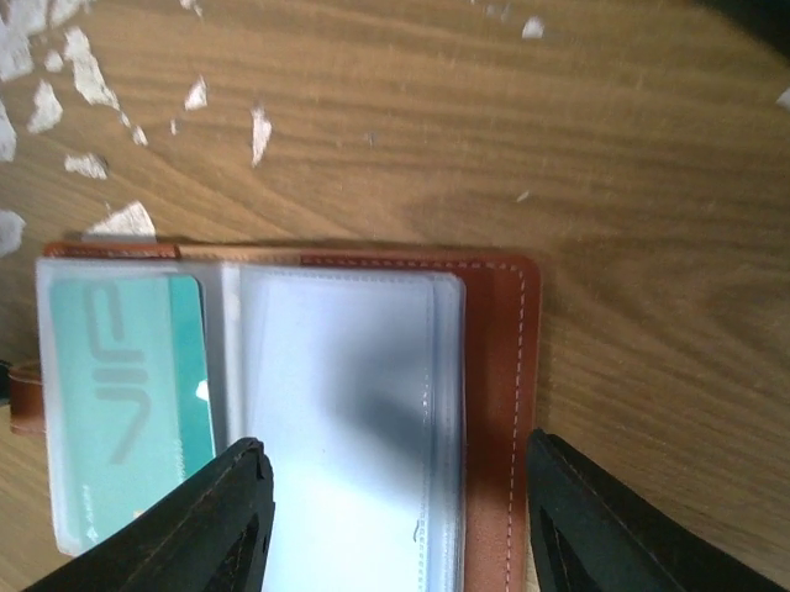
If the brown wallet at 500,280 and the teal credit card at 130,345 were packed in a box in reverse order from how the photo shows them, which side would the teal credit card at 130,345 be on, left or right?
right
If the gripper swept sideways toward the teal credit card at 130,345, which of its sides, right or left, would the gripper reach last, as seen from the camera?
left
